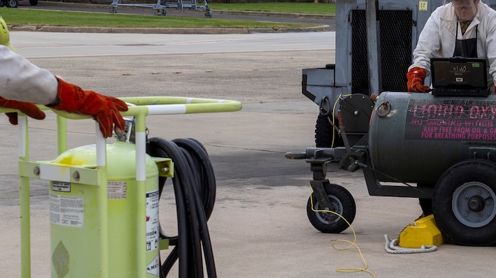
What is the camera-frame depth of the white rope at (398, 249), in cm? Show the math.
Edge pixels: (383, 238), (437, 248)
Real size across the line of sight ≈ 35.3 cm
Apparent size = √((437 - 383)² + (248 - 238)²) = 55 px
Focal length ≈ 1430 px
Depth = focal length · real size / apparent size = 1430 · 35.3 / 55 = 917.8 cm
